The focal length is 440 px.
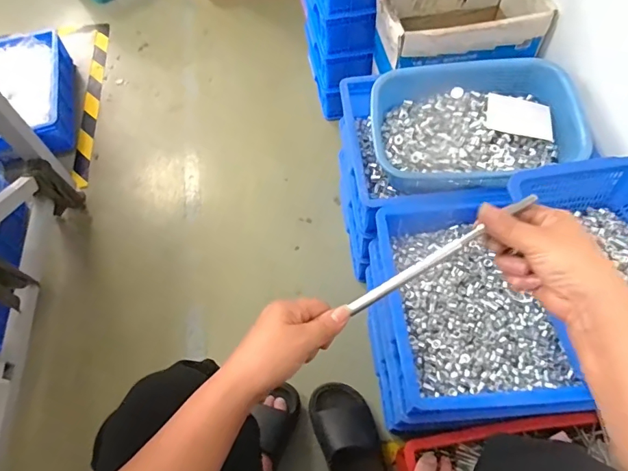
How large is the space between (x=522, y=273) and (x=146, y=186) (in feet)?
3.08

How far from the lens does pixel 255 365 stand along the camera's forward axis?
365 millimetres

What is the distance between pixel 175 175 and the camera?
113.6 centimetres

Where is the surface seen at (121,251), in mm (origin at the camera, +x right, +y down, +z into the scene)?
(-442, 36, 996)

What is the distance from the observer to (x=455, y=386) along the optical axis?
1.963 ft

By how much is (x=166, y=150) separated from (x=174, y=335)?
52.9cm

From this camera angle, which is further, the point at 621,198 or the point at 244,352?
the point at 621,198

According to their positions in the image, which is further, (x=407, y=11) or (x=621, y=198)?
(x=407, y=11)

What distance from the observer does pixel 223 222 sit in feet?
3.54

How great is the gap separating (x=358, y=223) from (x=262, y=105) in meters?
0.61

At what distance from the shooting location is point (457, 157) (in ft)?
2.50

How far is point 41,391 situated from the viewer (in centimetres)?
79.2

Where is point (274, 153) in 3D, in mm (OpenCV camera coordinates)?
(-111, -229, 1205)

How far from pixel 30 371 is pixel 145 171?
1.765 feet

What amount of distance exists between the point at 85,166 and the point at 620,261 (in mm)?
1232

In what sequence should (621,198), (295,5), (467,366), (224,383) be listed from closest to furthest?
(224,383) < (467,366) < (621,198) < (295,5)

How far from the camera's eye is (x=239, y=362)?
0.37 meters

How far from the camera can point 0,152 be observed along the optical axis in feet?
3.57

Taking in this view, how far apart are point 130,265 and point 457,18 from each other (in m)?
0.94

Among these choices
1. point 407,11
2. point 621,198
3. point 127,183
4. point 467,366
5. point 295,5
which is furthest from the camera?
point 295,5

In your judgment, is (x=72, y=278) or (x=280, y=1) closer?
(x=72, y=278)

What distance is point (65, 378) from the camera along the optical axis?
0.82 m

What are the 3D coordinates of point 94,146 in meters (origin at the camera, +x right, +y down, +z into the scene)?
(-0.599, -0.242, 1.179)
